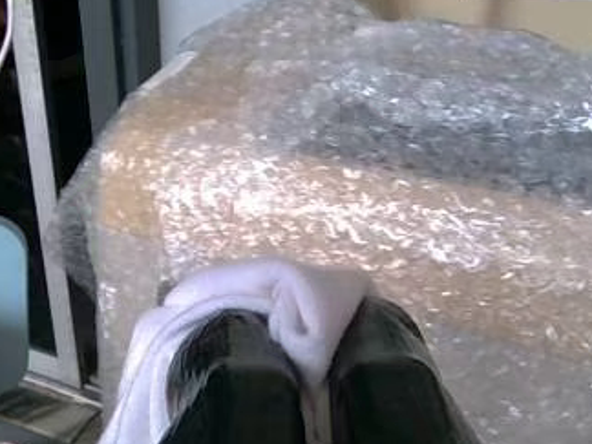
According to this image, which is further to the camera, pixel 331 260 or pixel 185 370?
pixel 331 260

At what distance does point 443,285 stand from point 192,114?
0.13 metres

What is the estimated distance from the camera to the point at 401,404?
0.220 feet

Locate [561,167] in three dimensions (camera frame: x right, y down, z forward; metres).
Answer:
(0.088, -0.018, 0.259)

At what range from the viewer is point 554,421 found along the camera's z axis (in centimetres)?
25.2

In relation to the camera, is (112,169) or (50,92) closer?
(112,169)

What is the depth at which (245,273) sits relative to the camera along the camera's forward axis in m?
0.10

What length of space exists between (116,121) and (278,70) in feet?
0.28

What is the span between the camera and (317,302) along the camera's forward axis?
0.08 m

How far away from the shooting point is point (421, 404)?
0.221 feet

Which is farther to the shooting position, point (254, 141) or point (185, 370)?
point (254, 141)

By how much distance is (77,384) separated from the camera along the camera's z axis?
1.27m

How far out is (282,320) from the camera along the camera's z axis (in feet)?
0.27

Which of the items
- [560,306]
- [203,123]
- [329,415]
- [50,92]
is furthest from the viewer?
[50,92]

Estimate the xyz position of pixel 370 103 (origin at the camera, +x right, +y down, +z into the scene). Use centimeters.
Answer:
(2.8, -4.5, 29.4)

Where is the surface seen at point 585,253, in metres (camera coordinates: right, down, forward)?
(0.091, 0.010, 0.243)

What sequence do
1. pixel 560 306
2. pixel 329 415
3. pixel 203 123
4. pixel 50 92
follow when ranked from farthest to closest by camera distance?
pixel 50 92, pixel 203 123, pixel 560 306, pixel 329 415

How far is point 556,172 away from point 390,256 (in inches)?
2.42

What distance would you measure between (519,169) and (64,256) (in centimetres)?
22.4

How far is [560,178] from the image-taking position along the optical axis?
25.6cm

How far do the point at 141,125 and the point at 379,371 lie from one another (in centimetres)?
28.6

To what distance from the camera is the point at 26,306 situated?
2.205 ft
